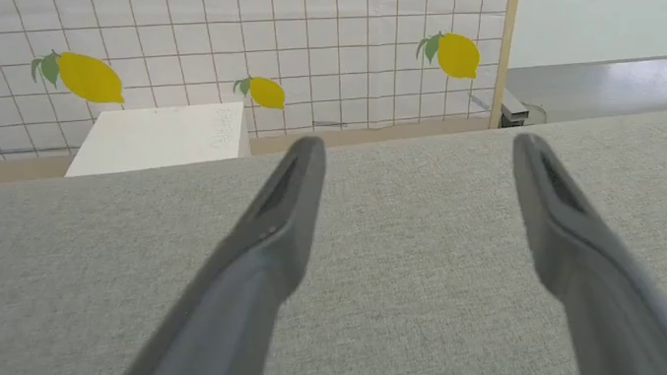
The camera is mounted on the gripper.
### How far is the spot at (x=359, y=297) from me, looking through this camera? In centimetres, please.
23.5 cm.

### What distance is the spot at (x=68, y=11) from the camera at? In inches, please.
28.3 in.

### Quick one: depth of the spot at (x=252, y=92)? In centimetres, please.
83.6 cm.

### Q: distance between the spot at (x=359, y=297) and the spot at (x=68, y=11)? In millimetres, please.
698 mm.

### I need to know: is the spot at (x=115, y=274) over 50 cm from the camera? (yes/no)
No.

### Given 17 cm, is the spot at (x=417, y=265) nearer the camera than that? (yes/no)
No.

